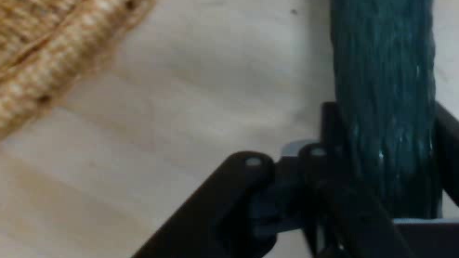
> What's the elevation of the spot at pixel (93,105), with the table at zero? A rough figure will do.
0 cm
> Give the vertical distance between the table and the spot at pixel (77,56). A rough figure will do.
7 cm
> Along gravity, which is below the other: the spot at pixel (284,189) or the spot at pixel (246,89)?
the spot at pixel (246,89)
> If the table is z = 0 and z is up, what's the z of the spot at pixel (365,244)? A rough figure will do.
11 cm
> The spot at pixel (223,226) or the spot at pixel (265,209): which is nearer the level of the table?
the spot at pixel (265,209)
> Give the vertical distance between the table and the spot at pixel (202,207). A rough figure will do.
8 cm
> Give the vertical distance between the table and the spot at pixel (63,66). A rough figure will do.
7 cm
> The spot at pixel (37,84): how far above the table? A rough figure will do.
8 cm
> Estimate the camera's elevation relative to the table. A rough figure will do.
21 cm
